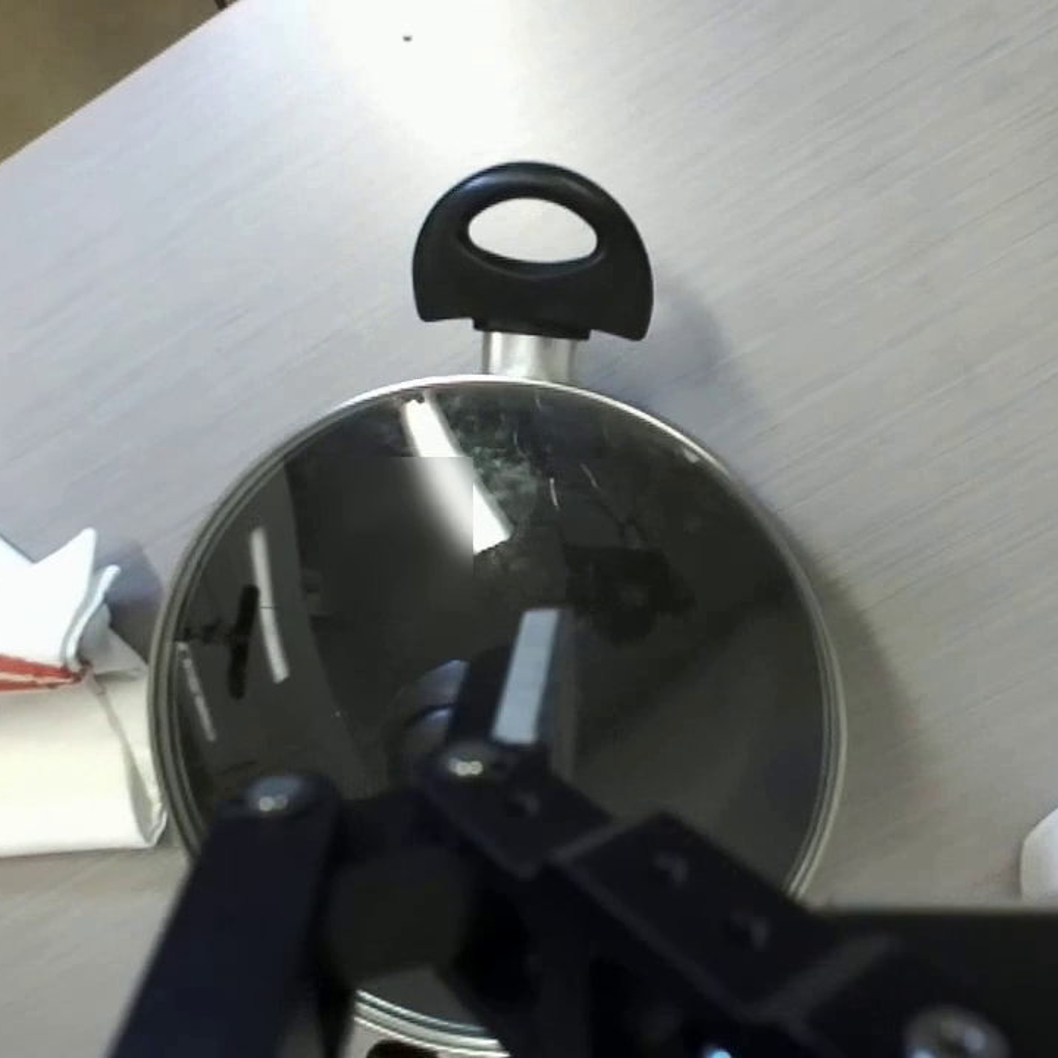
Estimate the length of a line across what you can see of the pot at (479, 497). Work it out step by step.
Real size ~ 19.3 cm
Opposite edges: (223, 497), (781, 536)
Size in pixels = sqrt((781 - 223)**2 + (536 - 497)**2) = 559 px
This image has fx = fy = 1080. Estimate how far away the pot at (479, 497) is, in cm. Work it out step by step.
Distance = focal length * real size / size in pixels = 1080 * 19.3 / 559 = 37.3 cm
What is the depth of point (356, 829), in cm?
10.9
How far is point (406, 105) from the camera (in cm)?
45.5
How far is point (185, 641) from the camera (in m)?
0.385
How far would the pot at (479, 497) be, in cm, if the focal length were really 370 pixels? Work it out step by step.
Distance = focal length * real size / size in pixels = 370 * 19.3 / 559 = 12.8 cm
